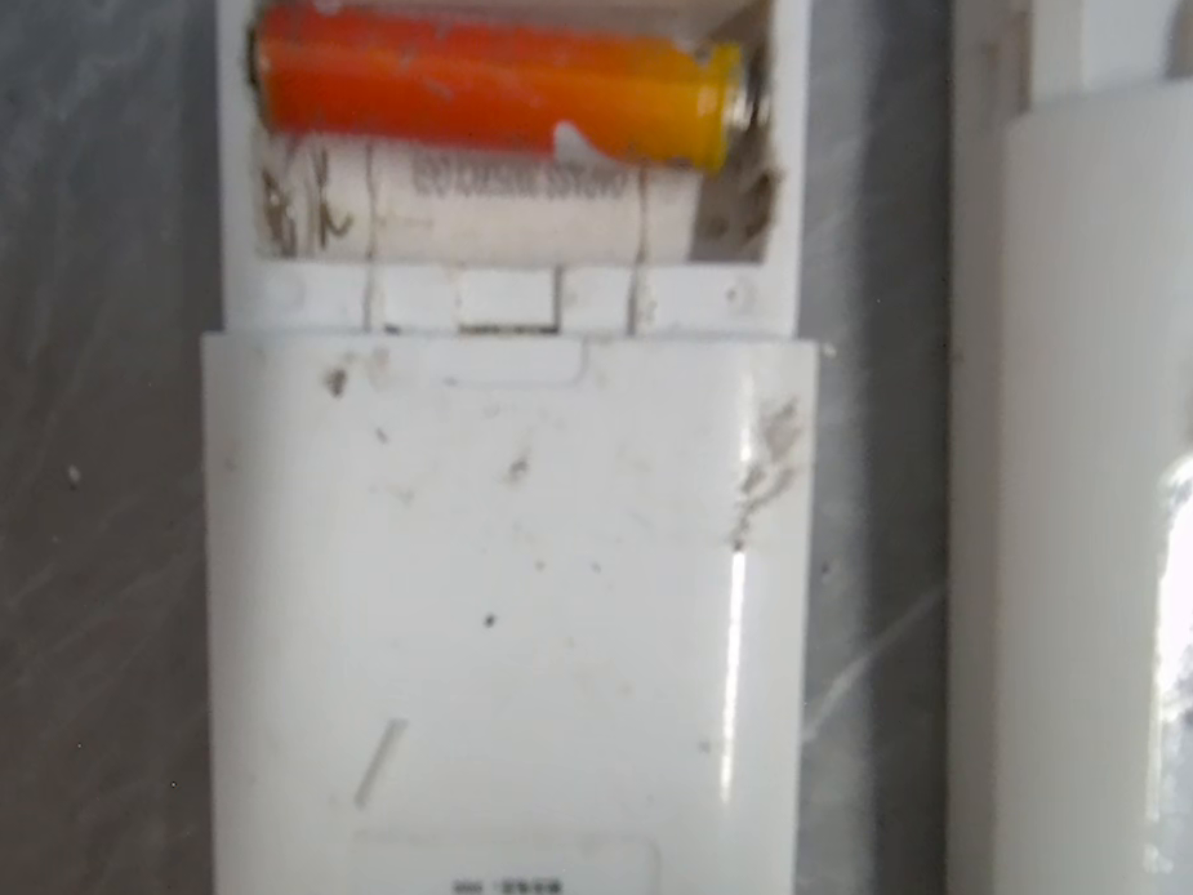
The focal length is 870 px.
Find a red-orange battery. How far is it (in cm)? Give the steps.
Location: (347, 66)
Edges: (250, 61), (756, 106)
Span in pixels = √((756 - 250)² + (106 - 61)²) = 508 px
Physical span ≈ 4.5 cm
Depth = focal length × physical span / span in pixels = 870 × 4.5 / 508 = 7.7 cm
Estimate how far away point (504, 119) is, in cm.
7.6
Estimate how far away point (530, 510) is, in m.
0.076
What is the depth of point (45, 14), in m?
0.097
